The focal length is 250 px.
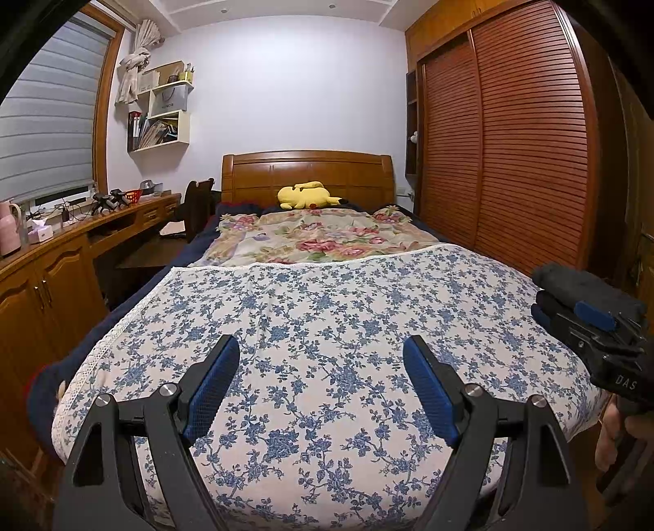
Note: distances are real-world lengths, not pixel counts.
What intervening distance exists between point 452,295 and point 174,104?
2261 millimetres

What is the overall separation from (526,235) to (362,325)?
0.838 meters

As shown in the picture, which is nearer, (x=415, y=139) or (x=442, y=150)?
(x=442, y=150)

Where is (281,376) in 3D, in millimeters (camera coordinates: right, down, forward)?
(-74, 187, 433)

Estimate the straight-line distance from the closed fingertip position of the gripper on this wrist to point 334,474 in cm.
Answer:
25.0

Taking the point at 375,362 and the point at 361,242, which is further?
the point at 361,242

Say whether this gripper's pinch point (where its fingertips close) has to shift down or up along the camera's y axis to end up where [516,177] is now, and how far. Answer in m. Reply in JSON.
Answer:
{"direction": "up", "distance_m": 0.463}

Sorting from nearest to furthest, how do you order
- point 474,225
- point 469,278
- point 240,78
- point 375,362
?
point 375,362 < point 469,278 < point 474,225 < point 240,78

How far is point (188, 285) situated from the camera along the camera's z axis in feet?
2.563

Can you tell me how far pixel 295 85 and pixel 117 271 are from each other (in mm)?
1939

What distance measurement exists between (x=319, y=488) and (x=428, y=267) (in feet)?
2.715

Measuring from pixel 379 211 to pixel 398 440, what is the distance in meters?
1.745

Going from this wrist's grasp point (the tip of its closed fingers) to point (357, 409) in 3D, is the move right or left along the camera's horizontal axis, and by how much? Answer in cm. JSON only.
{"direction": "right", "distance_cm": 5.8}

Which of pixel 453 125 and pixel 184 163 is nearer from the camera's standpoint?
pixel 453 125

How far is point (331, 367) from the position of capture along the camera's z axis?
1.519 ft

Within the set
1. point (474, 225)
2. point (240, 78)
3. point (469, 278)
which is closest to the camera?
point (469, 278)

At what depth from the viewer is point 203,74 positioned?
1.502 m

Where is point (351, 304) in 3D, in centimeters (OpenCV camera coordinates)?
(8.3, 8.1, 69.5)

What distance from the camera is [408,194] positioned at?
2110 millimetres

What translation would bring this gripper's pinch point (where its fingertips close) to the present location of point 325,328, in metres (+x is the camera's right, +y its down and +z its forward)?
(0.010, 0.091, 0.456)

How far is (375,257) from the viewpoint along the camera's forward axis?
3.275ft

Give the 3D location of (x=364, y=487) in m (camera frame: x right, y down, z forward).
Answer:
(0.054, 0.265, 0.228)

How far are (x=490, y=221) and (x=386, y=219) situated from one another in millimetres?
827

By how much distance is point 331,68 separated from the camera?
1648 millimetres

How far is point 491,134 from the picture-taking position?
2.903 ft

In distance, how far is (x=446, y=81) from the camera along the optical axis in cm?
111.7

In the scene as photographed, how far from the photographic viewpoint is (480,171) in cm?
103.4
